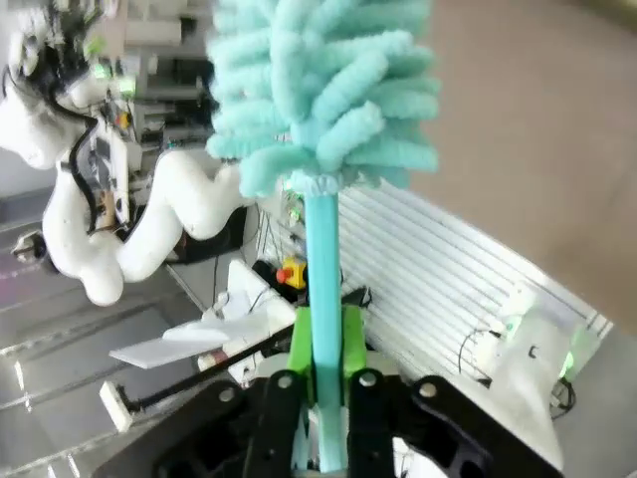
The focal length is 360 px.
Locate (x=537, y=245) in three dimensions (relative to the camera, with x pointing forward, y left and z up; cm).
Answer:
(51.3, -35.4, 0.3)

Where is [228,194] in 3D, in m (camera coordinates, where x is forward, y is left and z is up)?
(0.836, 0.219, 0.125)

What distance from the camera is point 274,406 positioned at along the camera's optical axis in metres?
0.091

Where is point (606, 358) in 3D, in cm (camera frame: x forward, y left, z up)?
(107.5, -115.2, -44.6)

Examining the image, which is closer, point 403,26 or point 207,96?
point 403,26

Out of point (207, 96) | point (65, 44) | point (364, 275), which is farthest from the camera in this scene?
point (207, 96)

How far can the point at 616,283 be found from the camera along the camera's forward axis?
1.393 feet

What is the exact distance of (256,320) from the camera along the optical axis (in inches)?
43.99

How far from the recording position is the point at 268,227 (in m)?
1.209

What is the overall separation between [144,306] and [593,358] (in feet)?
13.651

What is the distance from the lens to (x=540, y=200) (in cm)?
49.3

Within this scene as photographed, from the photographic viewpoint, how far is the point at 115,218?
2345 mm

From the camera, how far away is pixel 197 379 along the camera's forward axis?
0.535m

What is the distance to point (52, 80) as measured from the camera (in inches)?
17.75

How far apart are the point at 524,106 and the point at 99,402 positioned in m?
3.480

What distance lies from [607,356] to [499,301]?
2.930 ft

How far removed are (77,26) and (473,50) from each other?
69.5 centimetres

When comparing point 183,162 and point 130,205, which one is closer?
point 183,162

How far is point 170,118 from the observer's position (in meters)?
2.270

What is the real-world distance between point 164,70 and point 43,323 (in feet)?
9.102

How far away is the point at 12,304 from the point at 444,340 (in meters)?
4.155

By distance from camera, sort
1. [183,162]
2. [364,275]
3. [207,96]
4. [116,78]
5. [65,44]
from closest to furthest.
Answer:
[65,44]
[183,162]
[364,275]
[116,78]
[207,96]

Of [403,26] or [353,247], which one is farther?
[353,247]
